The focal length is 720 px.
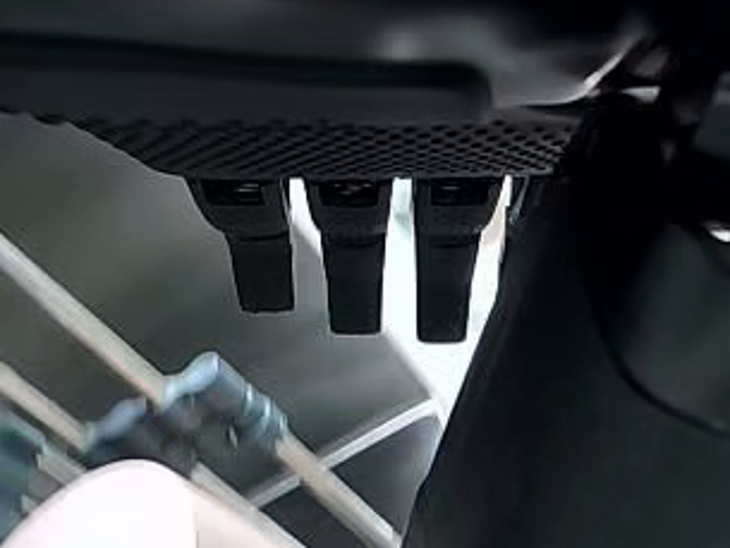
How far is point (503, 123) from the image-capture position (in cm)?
8.6

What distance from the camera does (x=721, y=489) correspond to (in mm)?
66

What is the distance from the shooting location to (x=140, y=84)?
66 mm

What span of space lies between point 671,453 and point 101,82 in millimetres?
62

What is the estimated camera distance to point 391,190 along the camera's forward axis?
14.4 centimetres

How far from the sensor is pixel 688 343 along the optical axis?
6.2 cm

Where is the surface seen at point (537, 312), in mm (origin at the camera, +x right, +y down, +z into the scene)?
(18, 4, 75)

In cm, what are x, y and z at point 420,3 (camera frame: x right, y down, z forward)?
(0.4, -2.0, 5.4)

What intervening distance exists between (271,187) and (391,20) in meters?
0.082

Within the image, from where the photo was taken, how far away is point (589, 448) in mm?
71

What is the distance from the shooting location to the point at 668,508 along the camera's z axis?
2.71 inches

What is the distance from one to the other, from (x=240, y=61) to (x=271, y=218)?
8.6 cm

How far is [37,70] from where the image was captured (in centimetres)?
6.4

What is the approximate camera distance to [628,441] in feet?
0.224

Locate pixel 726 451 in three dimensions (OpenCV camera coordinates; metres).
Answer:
(0.033, 0.016, 0.065)

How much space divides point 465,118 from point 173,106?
0.027 metres

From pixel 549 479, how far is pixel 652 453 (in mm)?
12
